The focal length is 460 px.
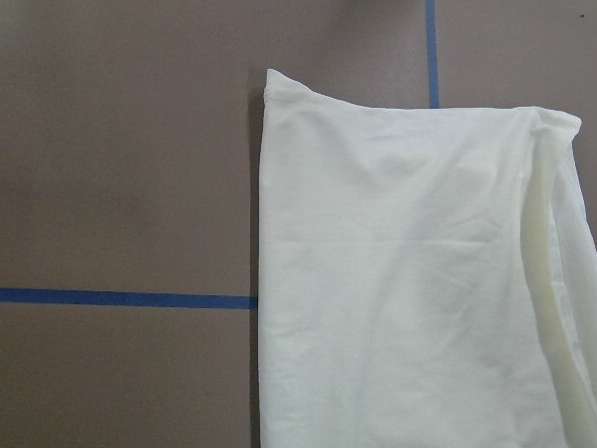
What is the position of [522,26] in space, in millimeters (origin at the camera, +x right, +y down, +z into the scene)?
(235, -207, 484)

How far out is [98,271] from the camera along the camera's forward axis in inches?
13.44

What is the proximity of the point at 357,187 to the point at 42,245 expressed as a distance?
251 mm

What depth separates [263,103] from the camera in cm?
40.0

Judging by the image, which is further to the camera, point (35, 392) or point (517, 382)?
point (517, 382)

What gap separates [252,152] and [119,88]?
0.387 ft

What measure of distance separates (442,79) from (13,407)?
0.445 metres

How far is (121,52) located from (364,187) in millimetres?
231

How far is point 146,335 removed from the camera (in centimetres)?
34.0

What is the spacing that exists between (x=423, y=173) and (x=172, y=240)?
0.745ft

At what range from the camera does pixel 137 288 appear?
345mm

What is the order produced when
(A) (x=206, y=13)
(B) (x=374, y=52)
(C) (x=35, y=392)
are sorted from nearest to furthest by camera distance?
(C) (x=35, y=392) → (A) (x=206, y=13) → (B) (x=374, y=52)

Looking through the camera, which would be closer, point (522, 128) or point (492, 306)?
point (492, 306)

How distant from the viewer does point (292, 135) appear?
0.399 metres

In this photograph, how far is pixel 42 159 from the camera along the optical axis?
0.349m

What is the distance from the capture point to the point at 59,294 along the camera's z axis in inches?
13.08

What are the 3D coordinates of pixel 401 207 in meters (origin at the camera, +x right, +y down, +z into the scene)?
(0.090, -0.015, 0.408)

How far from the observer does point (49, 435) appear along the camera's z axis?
12.34 inches

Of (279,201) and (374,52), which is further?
(374,52)

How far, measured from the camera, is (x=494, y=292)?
0.408m

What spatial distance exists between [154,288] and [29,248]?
93mm

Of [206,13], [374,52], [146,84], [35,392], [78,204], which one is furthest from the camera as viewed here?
[374,52]

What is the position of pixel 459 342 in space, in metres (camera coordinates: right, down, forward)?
(0.136, 0.100, 0.391)
